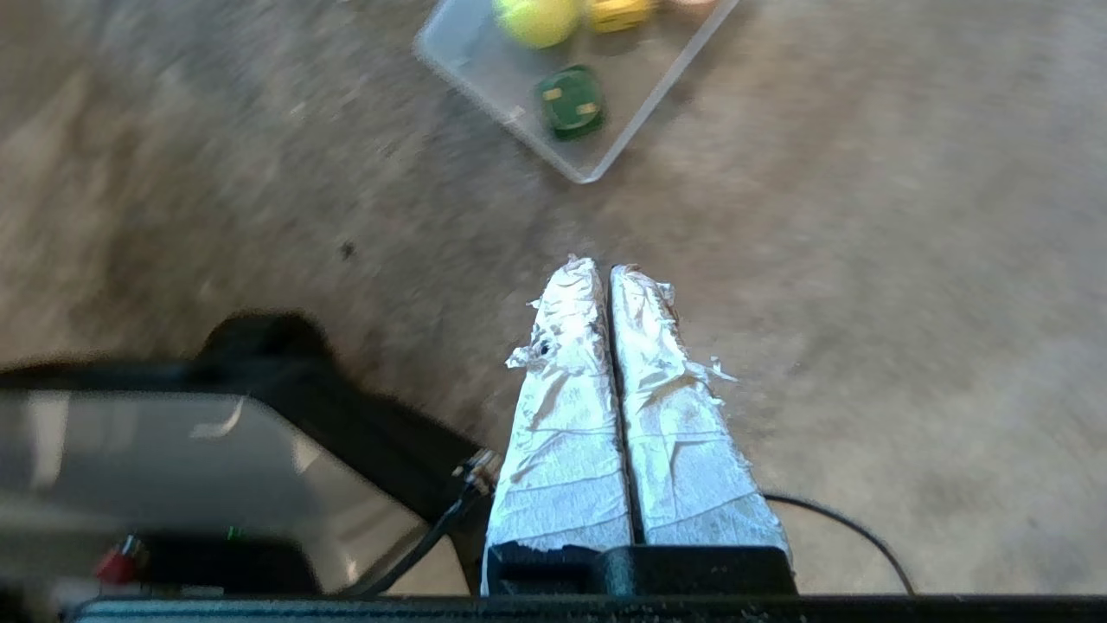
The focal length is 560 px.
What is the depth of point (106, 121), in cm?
56.0
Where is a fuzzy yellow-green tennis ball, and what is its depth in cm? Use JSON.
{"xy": [532, 27], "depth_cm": 45.1}
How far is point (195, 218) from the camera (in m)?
0.574
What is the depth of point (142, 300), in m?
0.602
